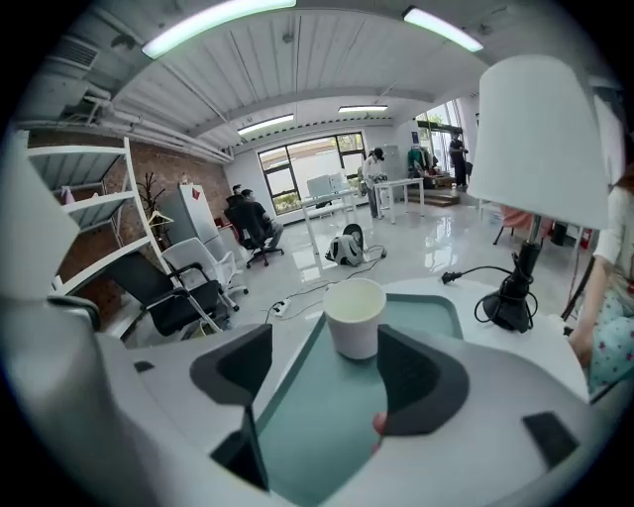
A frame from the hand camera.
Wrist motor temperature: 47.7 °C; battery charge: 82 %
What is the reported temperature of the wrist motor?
47.7 °C
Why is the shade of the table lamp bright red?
The shade of the table lamp is white, not bright red.
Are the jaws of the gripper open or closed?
Open
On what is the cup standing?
On a teal tray
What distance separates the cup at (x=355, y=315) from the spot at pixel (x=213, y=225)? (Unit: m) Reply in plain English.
Just about 2.63 meters.
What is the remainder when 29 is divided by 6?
The remainder when 29 is divided by 6 is 5.
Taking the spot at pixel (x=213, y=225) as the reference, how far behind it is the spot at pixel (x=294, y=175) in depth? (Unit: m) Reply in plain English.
2.41 meters.
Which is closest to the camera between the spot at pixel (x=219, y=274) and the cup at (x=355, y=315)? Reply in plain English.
The cup at (x=355, y=315) is nearer.
